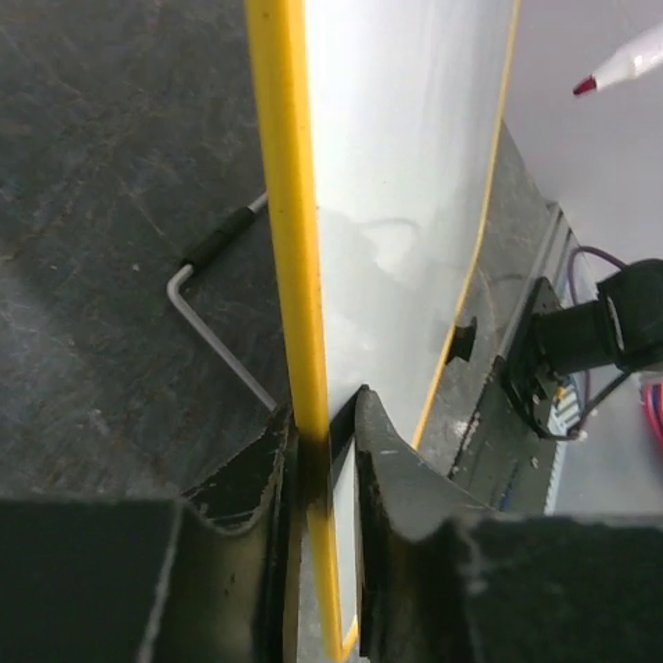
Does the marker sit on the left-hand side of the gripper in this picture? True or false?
False

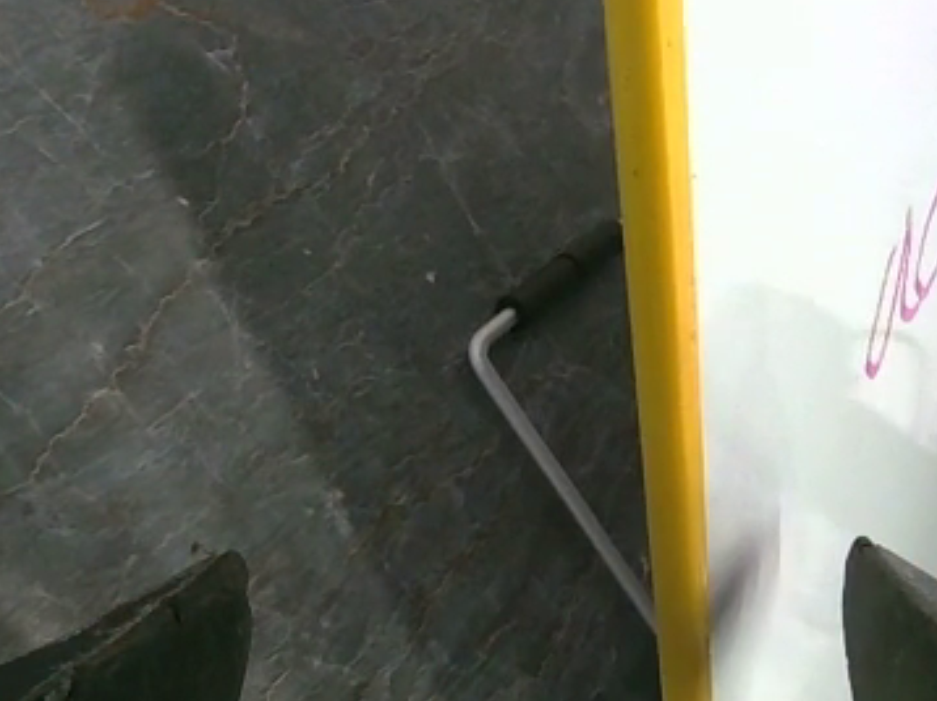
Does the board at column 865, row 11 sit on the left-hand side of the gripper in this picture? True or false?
False

